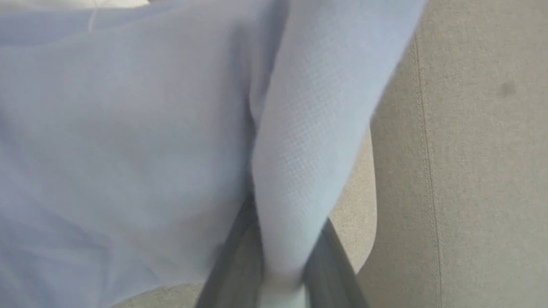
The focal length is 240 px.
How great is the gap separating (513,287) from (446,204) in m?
0.204

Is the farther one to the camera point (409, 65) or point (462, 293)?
point (462, 293)

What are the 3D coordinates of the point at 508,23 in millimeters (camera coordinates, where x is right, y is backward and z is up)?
(282, -271, 158)

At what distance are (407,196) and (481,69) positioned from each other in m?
0.171

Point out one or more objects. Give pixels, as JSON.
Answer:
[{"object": "shirt", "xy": [109, 122]}]

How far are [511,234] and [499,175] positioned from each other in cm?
9.0

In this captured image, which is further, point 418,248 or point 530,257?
point 530,257

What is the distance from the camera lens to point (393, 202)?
0.861ft

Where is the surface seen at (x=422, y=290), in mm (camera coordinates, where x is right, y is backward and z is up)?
(181, -289, -167)

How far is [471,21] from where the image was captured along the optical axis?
0.840ft

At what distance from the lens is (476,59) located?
0.263 metres

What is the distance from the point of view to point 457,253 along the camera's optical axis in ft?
0.959

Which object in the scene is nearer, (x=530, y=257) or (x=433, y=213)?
(x=433, y=213)

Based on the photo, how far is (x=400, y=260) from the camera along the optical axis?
0.907ft

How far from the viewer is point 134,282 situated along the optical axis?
14.2 centimetres

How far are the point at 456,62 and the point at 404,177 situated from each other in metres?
0.140

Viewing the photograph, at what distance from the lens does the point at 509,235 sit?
0.309 m

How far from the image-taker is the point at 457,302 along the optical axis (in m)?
0.305
